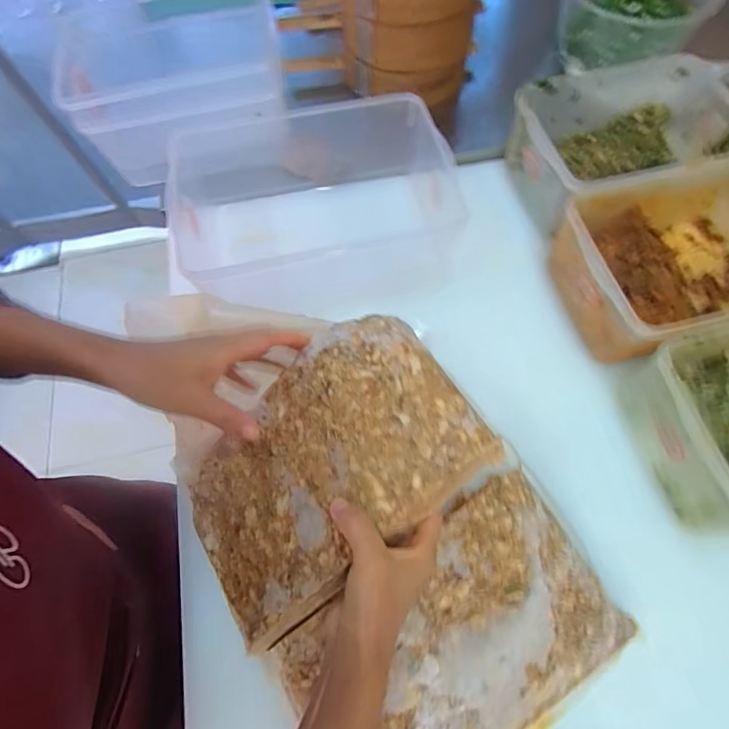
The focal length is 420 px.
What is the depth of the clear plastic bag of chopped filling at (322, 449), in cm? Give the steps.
Edge pixels: (209, 562), (444, 371)
Real span ≈ 25.2 cm
Apparent span = √((444 − 209)² + (562 − 371)²) = 303 px
Depth = focal length × real span / apparent span = 420 × 25.2 / 303 = 34.9 cm
